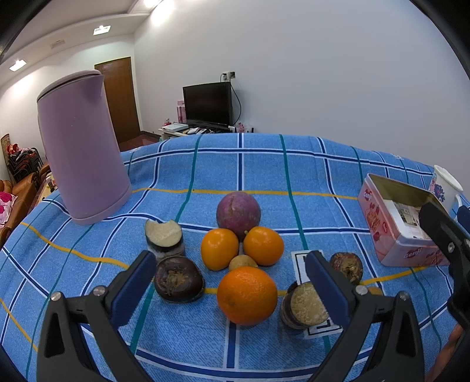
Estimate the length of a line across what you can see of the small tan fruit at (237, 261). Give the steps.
Physical span: about 2.3 cm
Endpoints: (229, 263), (254, 260)
Span in the image = sqrt((254 - 229)^2 + (263 - 260)^2) = 25 px
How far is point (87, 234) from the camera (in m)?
0.20
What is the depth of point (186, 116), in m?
1.99
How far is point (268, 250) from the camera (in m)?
0.16
